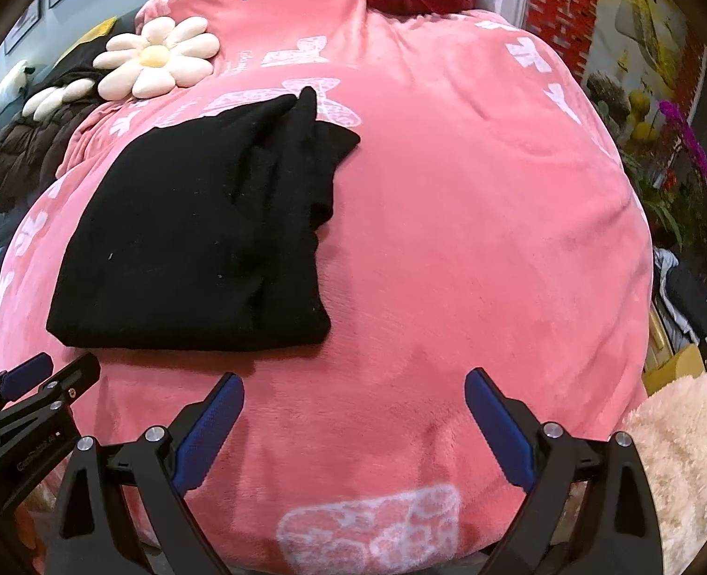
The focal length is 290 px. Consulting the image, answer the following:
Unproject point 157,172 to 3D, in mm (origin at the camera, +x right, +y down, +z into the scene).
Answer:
(-152, -90, 172)

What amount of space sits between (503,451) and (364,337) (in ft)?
0.318

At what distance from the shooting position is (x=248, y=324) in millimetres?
135

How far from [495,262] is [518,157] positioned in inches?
9.35

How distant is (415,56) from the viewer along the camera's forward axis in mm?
564

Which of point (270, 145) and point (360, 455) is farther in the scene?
point (270, 145)

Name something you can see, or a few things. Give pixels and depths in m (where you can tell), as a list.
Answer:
- brick wall (563, 19)
- garment (204, 230): 0.152 m

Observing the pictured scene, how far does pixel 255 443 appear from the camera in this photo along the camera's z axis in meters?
0.125

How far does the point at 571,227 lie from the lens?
0.236 meters

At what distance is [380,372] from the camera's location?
148 millimetres

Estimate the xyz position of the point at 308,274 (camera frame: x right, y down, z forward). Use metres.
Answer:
(-0.023, -0.007, 0.146)

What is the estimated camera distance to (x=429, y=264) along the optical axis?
0.189 metres

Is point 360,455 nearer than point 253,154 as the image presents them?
Yes

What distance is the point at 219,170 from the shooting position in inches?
6.55

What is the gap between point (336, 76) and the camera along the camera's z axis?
444 mm

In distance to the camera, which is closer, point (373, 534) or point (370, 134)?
point (373, 534)

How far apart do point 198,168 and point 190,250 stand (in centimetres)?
6.7

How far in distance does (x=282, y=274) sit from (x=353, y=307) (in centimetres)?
4.5
